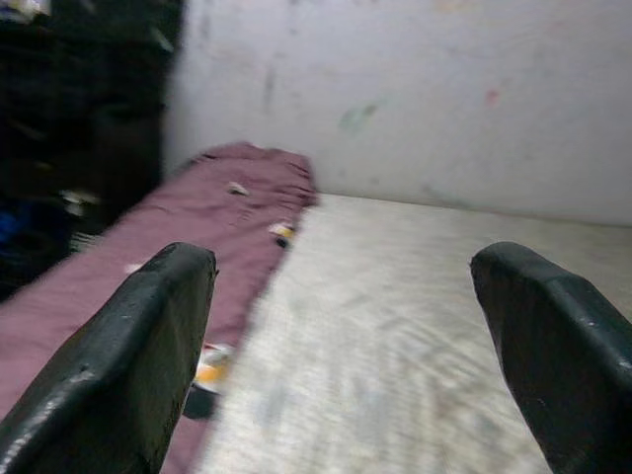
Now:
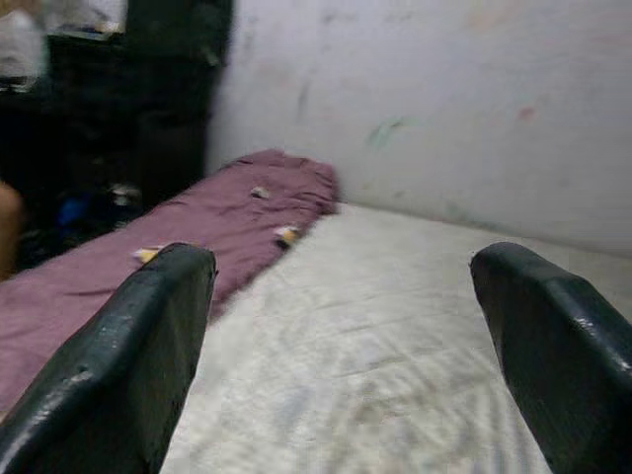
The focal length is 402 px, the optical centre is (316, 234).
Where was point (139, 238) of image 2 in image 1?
[124, 251]
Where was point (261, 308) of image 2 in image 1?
[288, 315]
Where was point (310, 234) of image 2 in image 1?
[301, 228]
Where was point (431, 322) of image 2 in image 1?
[454, 307]
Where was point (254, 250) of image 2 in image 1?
[257, 252]
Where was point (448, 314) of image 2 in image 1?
[466, 297]
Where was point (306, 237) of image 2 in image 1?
[299, 232]
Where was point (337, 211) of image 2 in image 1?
[320, 202]
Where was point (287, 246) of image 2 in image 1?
[286, 243]
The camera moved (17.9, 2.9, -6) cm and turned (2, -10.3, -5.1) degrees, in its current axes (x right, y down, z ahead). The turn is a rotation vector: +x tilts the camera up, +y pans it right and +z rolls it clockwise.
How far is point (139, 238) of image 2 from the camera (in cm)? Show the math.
In image 1: (124, 251)
Lens distortion: small
Without the rotation = (124, 251) rotated by (-2, 10.3, 5.1) degrees = (205, 251)
Disparity in x = 205 - 139 = 66 px
Pixels from centre = 205 - 316 = -111 px
Depth = (focal length · move right - pixels from centre · move ahead) / disparity = (402 · 17.9 - (-111) · (-6)) / 66 = (7195.8 - 666) / 66 = 6529.8 / 66 = 98.9 cm
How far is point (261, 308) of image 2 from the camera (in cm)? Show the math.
In image 1: (288, 315)
Lens distortion: small
Without the rotation = (288, 315) rotated by (-2, 10.3, 5.1) degrees = (353, 330)
Disparity in x = 353 - 261 = 92 px
Pixels from centre = 353 - 316 = 37 px
Depth = (focal length · move right - pixels from centre · move ahead) / disparity = (402 · 17.9 - 37 · (-6)) / 92 = (7195.8 - (-222)) / 92 = 7417.8 / 92 = 80.6 cm
